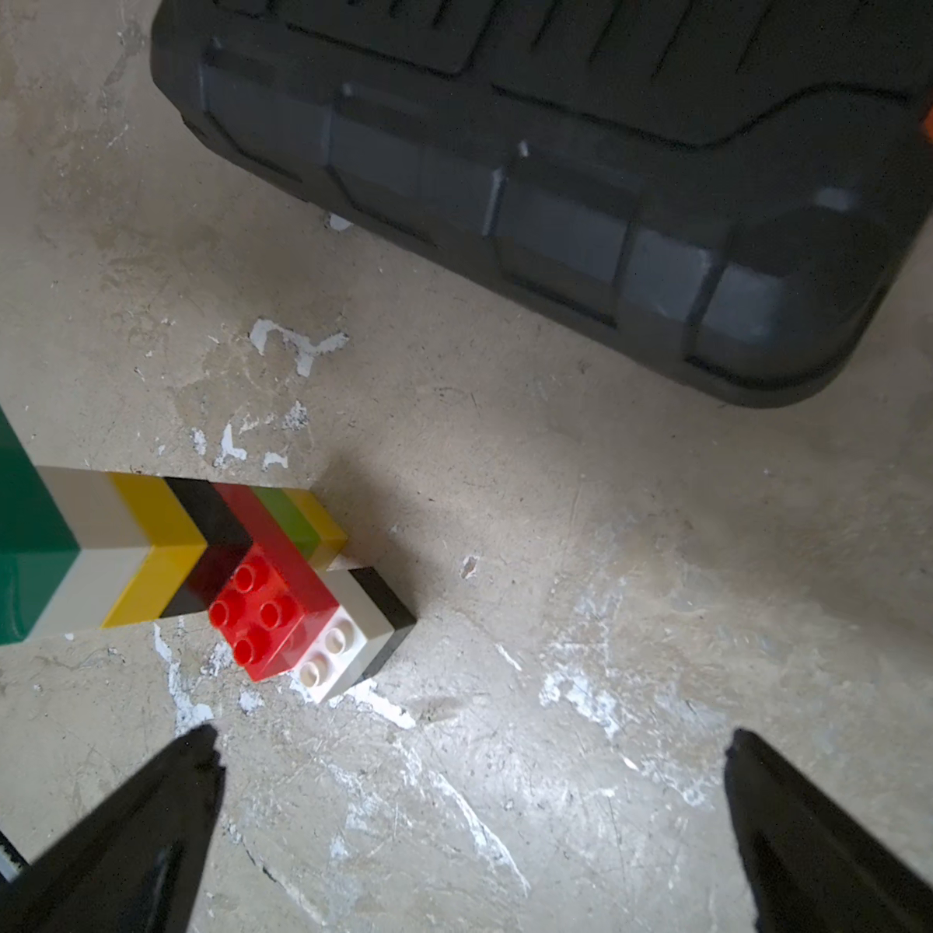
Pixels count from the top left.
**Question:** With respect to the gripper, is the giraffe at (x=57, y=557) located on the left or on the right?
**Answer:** left

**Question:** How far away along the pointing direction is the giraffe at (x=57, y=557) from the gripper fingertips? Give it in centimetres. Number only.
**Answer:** 4.2

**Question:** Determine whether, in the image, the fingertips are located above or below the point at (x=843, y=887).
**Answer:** above

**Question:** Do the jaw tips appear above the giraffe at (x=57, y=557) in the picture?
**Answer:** no

